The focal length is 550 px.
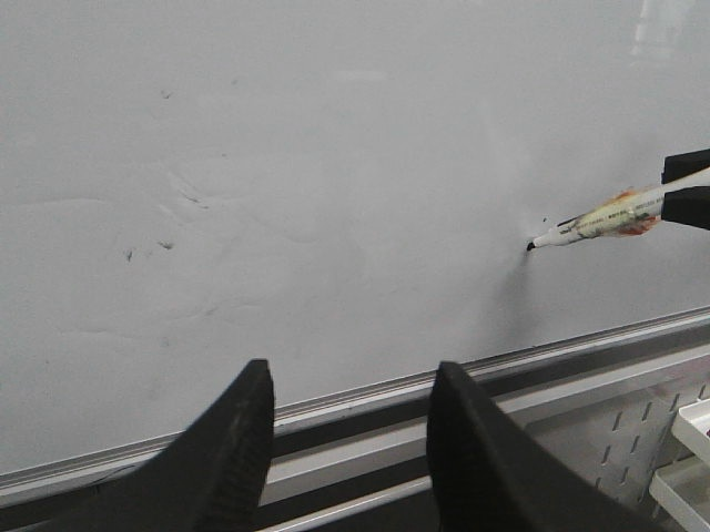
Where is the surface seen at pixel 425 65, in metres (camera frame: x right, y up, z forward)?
(0.037, 0.095, 0.293)

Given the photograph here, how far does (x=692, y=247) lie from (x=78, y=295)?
452mm

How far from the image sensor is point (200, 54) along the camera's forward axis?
9.77 inches

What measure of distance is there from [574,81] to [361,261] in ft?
0.56

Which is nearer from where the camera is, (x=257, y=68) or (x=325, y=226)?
(x=257, y=68)

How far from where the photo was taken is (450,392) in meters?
0.10

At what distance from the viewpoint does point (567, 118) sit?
344 millimetres

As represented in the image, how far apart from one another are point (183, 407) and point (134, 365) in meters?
0.04

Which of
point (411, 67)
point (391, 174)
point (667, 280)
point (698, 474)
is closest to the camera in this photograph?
point (411, 67)

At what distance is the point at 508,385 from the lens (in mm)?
433

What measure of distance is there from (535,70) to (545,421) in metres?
0.30

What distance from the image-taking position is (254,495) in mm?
92

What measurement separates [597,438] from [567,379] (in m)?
0.10

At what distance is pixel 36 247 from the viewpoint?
0.25m

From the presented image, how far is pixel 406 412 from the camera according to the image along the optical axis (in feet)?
1.31

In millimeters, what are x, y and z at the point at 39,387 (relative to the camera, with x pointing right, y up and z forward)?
(-158, -72, 277)

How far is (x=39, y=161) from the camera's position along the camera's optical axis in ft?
0.79

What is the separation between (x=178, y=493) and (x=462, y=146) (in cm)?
28.2

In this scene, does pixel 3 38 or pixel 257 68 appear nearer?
pixel 3 38

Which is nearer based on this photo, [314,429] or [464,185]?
[464,185]

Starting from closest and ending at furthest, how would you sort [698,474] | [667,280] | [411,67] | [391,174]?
[411,67]
[391,174]
[667,280]
[698,474]

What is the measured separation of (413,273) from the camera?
0.34 m

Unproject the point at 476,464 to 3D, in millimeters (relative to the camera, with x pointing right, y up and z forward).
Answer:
(18, -32, 81)
